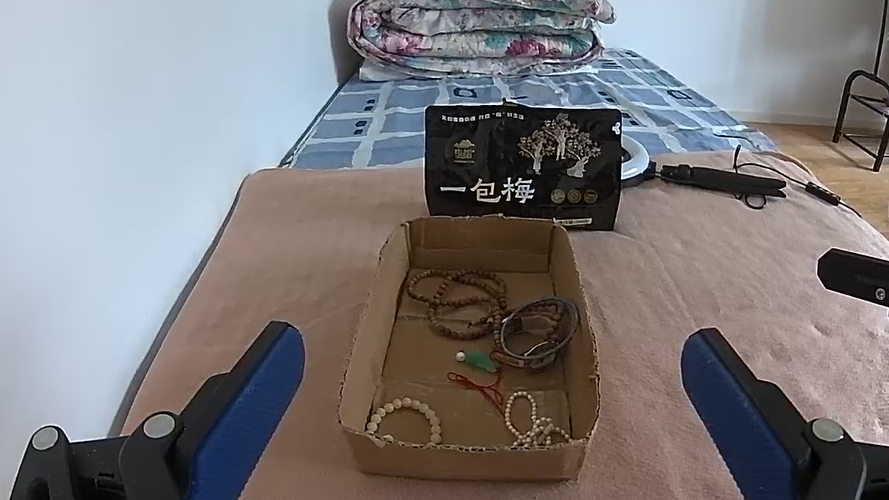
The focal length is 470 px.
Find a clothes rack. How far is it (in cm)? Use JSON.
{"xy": [883, 141], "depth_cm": 146.5}
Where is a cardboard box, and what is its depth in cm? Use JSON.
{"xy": [400, 356], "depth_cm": 39.0}
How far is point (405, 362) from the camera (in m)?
0.385
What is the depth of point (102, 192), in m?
0.325
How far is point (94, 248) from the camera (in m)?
0.309
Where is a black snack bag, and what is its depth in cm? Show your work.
Pixel: (522, 162)
Edges: (424, 159), (620, 169)
Apparent size = sqrt((620 - 424)**2 + (169 - 159)**2) = 196 px
Actual size ~ 23.6 cm
Depth = focal length * actual size / apparent size = 470 * 23.6 / 196 = 56.6 cm
